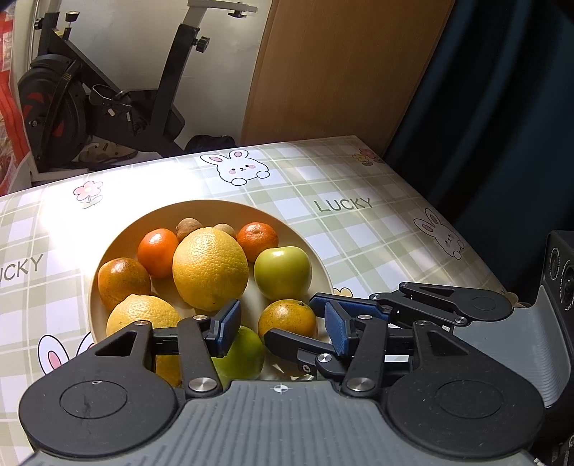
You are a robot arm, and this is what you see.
(1) Give me the range from the camera to the green apple at pixel x=282, y=272.
Solution: Around 19.3 cm
(2) From the camera's viewpoint, is the lime at pixel x=248, y=353 closer in than the cream bowl at pixel x=108, y=251? Write 1 for yes and 0 for no.
Solution: 1
(3) Checking: how far is the big yellow citrus fruit at pixel x=210, y=269 from my camera right now?
Solution: Around 16.6 cm
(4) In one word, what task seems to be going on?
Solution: Grasping
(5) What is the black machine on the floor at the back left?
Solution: An exercise bike
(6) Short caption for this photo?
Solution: Gripper reaching into a fruit bowl
